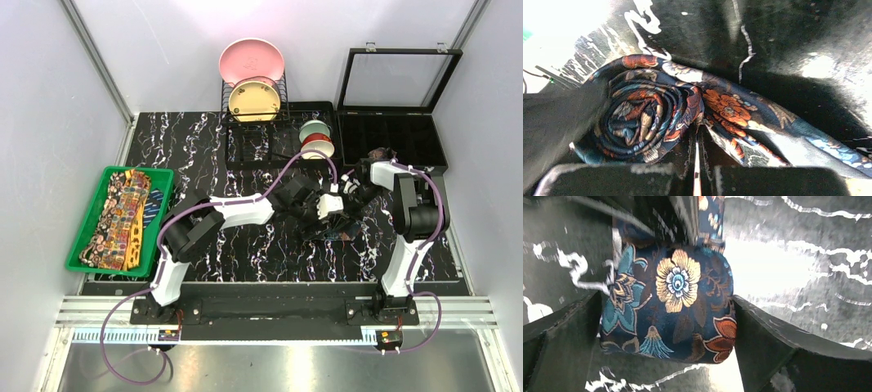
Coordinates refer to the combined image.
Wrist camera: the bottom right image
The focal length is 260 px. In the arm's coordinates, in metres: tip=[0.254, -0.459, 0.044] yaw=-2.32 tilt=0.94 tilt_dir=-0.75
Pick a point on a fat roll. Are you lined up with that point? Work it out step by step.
Fat roll: pixel (668, 305)
Where the gripper would land if it went straight down: (665, 301)
Offset right in the picture ≈ 0.001 m
Offset up in the picture ≈ -0.001 m
Picture right, in the arm's axes = (cos(yaw), sin(yaw)) = (cos(-2.32), sin(-2.32)) = (-0.681, -0.732)
Picture up, in the arm's axes = (-sin(yaw), cos(yaw)) = (0.732, -0.681)
Move = offset right × picture right + offset up × picture up = 0.001 × (-0.681, -0.732) + (-0.001) × (0.732, -0.681) = (-0.001, 0.000) m
Target = tip + move = (0.254, -0.459) + (-0.001, 0.000) = (0.253, -0.459) m
Distance to move = √((-0.001)² + 0.000²) = 0.001 m
Lined up (within 0.02 m)? 0.001 < 0.02, so yes
